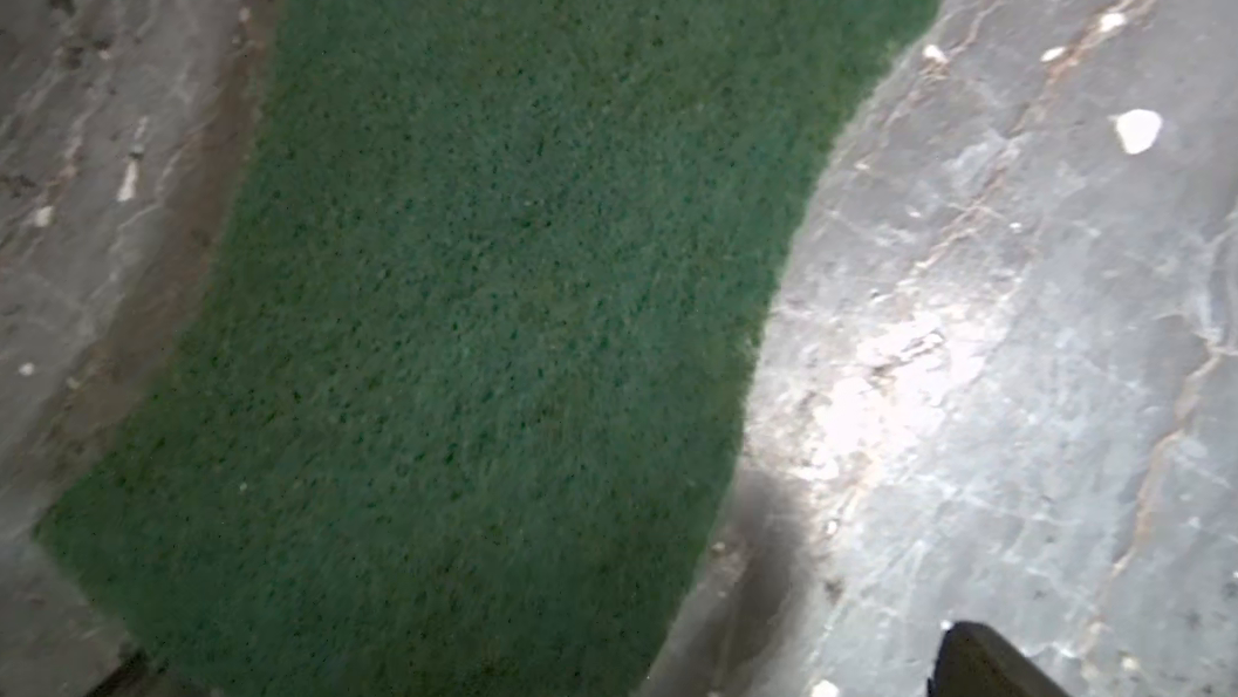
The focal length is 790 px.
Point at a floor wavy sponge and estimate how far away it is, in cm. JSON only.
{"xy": [498, 253], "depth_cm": 11.0}
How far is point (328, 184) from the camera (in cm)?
10.9
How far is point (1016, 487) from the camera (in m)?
0.12
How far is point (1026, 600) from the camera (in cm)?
12.4
